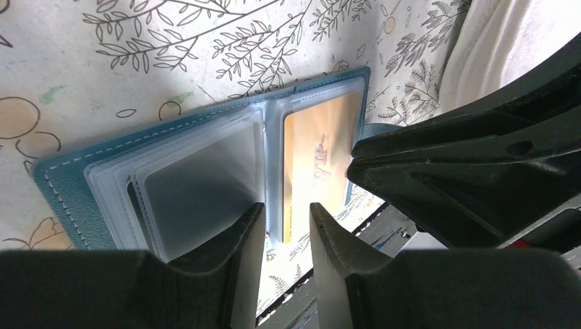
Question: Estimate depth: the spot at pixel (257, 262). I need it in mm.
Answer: 112 millimeters

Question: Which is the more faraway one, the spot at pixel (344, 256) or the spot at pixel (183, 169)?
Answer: the spot at pixel (183, 169)

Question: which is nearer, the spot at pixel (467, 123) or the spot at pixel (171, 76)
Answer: the spot at pixel (171, 76)

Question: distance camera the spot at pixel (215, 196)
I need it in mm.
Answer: 126 millimeters

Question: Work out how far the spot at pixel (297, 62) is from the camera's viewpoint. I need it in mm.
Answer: 136 millimeters

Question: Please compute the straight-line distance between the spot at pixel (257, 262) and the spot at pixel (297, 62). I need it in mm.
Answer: 89 millimeters

